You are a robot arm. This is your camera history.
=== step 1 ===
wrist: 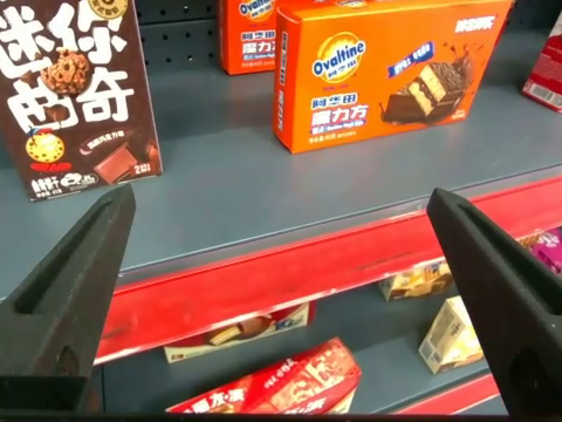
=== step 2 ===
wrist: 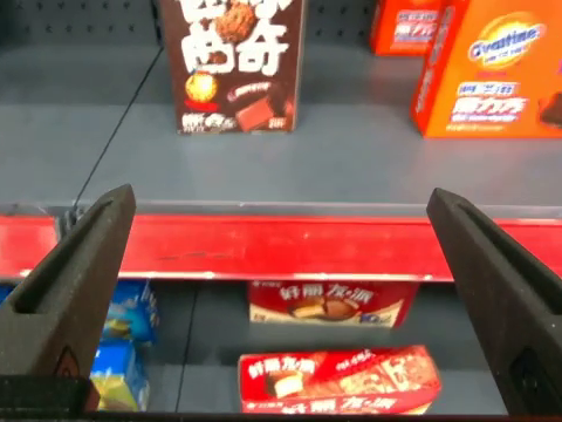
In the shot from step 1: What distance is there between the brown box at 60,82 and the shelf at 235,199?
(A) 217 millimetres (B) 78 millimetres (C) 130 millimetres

C

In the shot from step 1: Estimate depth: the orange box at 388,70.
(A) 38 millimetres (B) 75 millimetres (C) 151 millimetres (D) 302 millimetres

D

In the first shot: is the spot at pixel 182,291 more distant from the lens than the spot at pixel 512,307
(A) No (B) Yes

B

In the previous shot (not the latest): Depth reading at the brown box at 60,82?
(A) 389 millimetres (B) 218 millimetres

B

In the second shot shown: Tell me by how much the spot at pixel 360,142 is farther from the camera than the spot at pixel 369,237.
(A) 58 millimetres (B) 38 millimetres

A

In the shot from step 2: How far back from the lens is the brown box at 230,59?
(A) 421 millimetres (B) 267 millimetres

B

